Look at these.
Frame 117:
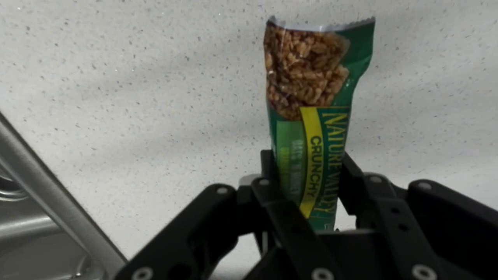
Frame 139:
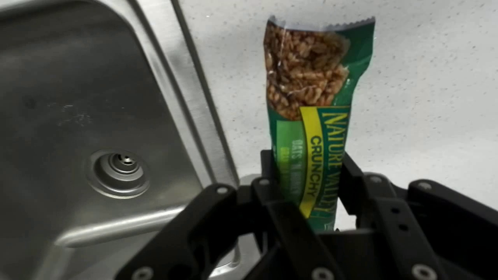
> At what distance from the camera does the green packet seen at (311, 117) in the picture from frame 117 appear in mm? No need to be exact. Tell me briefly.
The depth is 131 mm.
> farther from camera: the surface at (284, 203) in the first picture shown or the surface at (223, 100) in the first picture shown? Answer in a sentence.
The more distant is the surface at (223, 100) in the first picture shown.
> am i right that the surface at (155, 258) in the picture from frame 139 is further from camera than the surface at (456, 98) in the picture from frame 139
no
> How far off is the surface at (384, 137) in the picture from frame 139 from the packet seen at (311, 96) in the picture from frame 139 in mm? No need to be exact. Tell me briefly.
roughly 276 mm
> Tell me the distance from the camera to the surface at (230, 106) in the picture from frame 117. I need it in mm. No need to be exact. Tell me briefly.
Roughly 272 mm from the viewpoint.
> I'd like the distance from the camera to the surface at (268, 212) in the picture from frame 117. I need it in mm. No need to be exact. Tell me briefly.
That's 98 mm.
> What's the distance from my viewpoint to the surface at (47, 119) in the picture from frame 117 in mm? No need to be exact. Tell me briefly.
Roughly 272 mm from the viewpoint.
